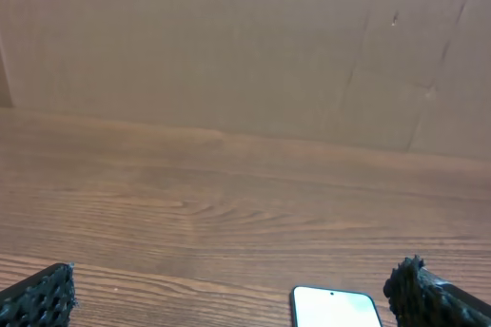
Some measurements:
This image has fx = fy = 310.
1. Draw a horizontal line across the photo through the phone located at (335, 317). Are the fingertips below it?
No.
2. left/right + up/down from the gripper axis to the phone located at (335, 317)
Move 9.7cm to the right and 15.8cm down.
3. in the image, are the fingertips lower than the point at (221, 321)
No.
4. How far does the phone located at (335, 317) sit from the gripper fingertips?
21.7cm from the fingertips.
